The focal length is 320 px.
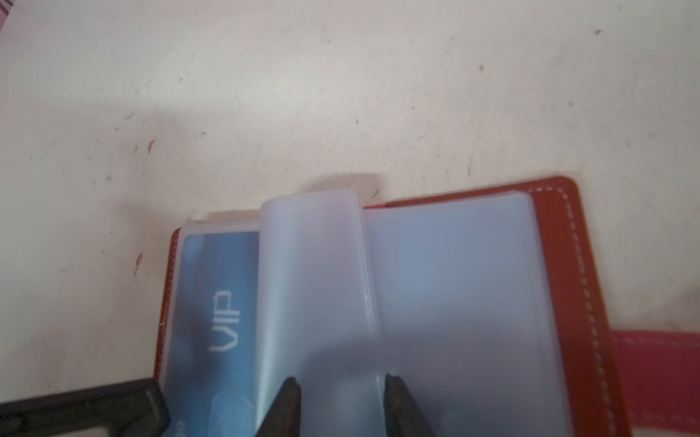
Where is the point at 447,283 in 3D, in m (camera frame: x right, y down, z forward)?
(0.029, 0.018, 0.097)

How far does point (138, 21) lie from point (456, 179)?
245 millimetres

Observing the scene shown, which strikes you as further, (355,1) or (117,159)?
(117,159)

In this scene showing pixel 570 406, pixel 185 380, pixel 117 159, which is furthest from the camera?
pixel 117 159

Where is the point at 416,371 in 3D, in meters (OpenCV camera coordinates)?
(0.019, 0.042, 0.094)

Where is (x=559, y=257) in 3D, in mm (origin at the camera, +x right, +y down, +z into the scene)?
(60, 10, 93)

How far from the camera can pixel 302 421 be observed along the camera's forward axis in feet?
0.316

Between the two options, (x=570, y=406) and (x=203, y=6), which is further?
(x=203, y=6)

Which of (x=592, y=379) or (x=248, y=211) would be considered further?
(x=248, y=211)

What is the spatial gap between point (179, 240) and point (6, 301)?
0.160 metres

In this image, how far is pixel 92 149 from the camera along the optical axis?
20.2 centimetres

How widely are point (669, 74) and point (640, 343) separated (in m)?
0.076

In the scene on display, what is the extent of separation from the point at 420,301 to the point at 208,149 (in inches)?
5.04

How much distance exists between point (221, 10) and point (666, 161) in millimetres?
217

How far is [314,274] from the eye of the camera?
10.4 centimetres

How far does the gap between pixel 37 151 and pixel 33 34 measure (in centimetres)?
14.2

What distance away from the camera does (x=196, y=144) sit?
166 mm

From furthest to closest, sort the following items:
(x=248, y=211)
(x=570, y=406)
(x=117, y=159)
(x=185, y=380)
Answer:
(x=117, y=159)
(x=248, y=211)
(x=185, y=380)
(x=570, y=406)

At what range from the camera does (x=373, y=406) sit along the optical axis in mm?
94

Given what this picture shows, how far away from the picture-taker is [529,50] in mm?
117

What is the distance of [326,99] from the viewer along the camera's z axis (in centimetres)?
14.3

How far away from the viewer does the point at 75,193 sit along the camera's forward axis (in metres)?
0.196

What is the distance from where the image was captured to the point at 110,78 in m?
0.214
